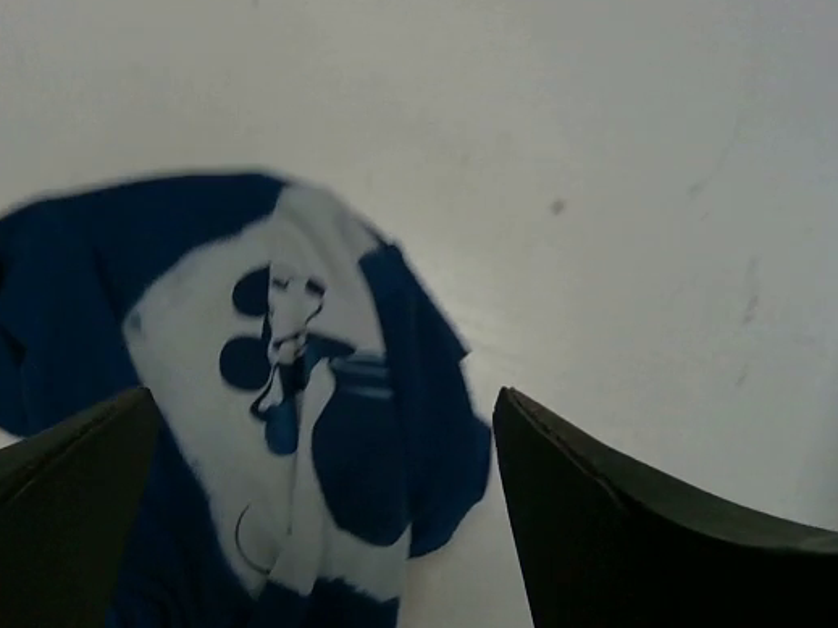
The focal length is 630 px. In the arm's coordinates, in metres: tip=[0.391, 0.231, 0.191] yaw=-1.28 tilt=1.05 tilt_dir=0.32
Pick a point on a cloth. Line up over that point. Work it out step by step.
Cloth: pixel (323, 454)
Where the gripper would land: (345, 417)
Offset right in the picture ~ -0.008 m
Offset up in the picture ~ -0.014 m
Picture right, in the arm's axes = (cos(yaw), sin(yaw)) = (cos(-1.28), sin(-1.28)) = (0.287, -0.958)
Picture up, in the arm's axes = (-sin(yaw), cos(yaw)) = (0.958, 0.287)
Move = offset right * picture right + offset up * picture up = -0.008 * (0.287, -0.958) + (-0.014) * (0.958, 0.287) = (-0.016, 0.004) m
Target = tip + move = (0.391, 0.231) + (-0.016, 0.004) = (0.375, 0.235) m
Length of the move = sqrt((-0.016)**2 + 0.004**2) = 0.016 m
Already lined up (within 0.02 m)? 0.016 < 0.02, so yes
